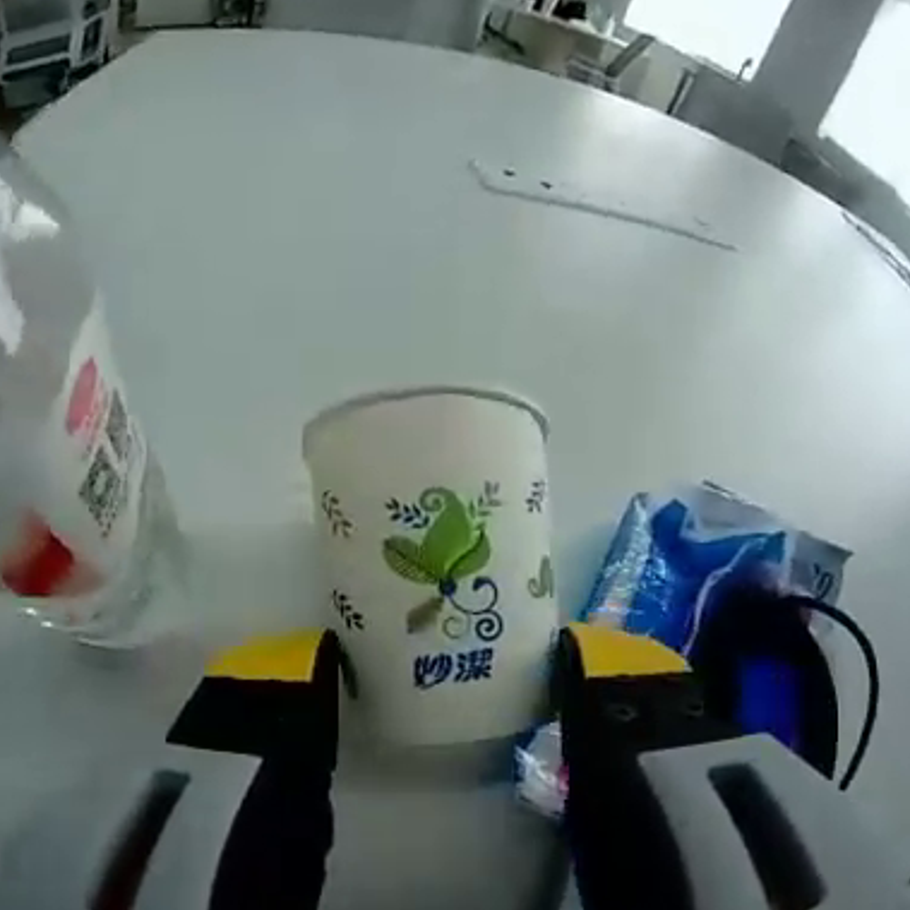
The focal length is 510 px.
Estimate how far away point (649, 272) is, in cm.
35.5
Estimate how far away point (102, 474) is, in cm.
7.5
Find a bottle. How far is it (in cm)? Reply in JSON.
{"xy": [42, 493], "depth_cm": 5.9}
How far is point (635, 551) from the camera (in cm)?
16.9
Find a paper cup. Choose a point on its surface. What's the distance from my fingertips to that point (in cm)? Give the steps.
Where the fingertips would meet: at (439, 606), depth ≈ 12.4 cm
Paper cup: at (430, 498), depth ≈ 10.3 cm
Forward = object depth - fingertip depth = 10.3 - 12.4 = -2.1 cm
Right of the fingertips ≈ -0.1 cm
Down from the fingertips ≈ -3.3 cm
Straight-line distance = √(forward² + right² + down²) = √((-2.1)² + (-0.1)² + (-3.3)²) = 3.9 cm
